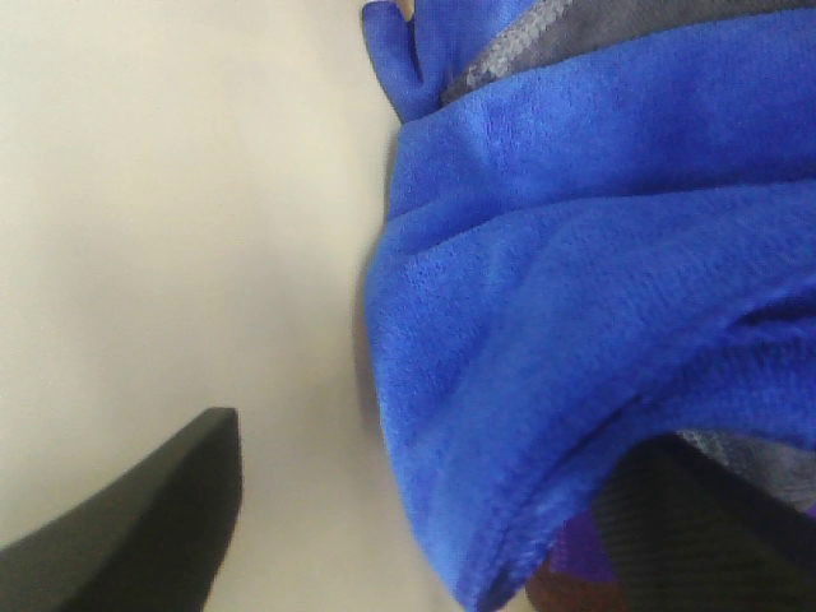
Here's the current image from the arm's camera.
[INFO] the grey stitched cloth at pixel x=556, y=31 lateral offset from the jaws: Right: 5 cm
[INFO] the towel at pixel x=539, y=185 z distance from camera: 18 cm
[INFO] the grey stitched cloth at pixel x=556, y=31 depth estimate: 19 cm
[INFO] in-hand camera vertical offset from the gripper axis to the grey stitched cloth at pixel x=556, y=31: Up: 7 cm
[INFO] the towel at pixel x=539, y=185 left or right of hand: Right
